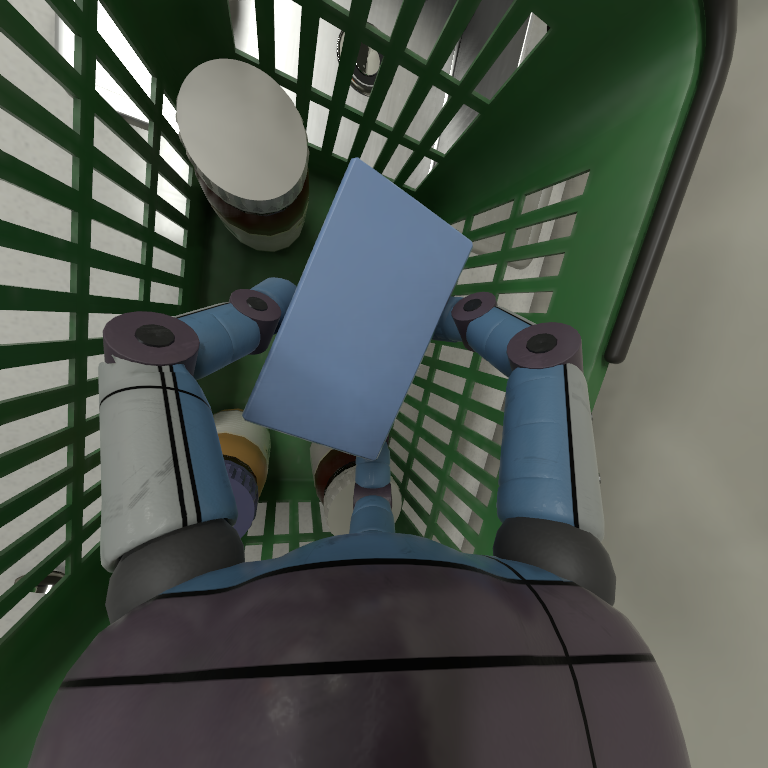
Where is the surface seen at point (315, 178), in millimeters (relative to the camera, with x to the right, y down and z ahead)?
(-70, -210, 287)

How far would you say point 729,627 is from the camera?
209 millimetres

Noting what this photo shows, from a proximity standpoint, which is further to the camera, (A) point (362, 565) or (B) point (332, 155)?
(B) point (332, 155)

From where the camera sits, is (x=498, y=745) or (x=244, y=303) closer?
(x=498, y=745)

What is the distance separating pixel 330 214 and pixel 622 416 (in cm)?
34.6

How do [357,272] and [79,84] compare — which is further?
[79,84]

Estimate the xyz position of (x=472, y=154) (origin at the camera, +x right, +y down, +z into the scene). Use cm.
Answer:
(7.2, -18.7, 22.8)

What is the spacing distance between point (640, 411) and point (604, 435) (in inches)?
1.65

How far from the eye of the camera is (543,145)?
0.194m

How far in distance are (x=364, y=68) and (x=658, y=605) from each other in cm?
74.8

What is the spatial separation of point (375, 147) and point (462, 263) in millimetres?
494

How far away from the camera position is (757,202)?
0.225m

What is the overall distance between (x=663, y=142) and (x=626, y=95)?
0.041 metres

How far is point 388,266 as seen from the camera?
0.094 metres

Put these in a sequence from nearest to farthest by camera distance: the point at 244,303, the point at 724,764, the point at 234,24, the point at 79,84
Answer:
the point at 244,303 < the point at 79,84 < the point at 724,764 < the point at 234,24

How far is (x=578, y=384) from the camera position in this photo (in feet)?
0.214

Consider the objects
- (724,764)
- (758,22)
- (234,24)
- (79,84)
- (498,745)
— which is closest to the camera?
(498,745)

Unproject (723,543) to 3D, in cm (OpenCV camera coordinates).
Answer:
(26.3, 12.4, 21.7)

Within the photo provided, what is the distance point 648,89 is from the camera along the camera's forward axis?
0.477 feet

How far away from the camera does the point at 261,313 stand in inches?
3.62

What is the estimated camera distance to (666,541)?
247 millimetres

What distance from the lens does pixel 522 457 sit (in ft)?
0.189

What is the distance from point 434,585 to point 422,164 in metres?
0.612
